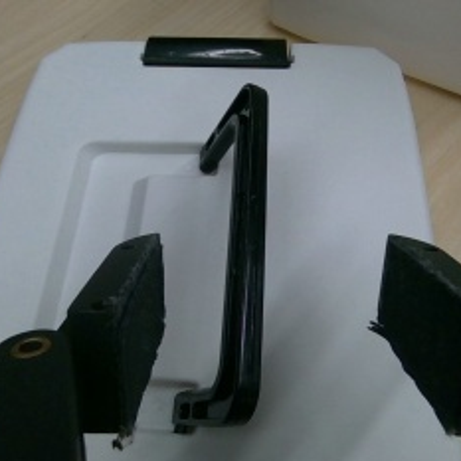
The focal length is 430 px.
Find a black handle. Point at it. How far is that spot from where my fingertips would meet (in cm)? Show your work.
Where the fingertips would meet: at (272, 266), depth ≈ 11.4 cm
Black handle: at (218, 404), depth ≈ 11.3 cm
Ahead = object depth - fingertip depth = 11.3 - 11.4 = -0.1 cm
Right of the fingertips ≈ -1.4 cm
Down from the fingertips ≈ 3.6 cm
Straight-line distance = √(ahead² + right² + down²) = √((-0.1)² + (-1.4)² + 3.6²) = 3.9 cm
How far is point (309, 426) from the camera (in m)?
0.138
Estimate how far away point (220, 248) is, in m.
0.161
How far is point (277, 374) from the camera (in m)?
0.145
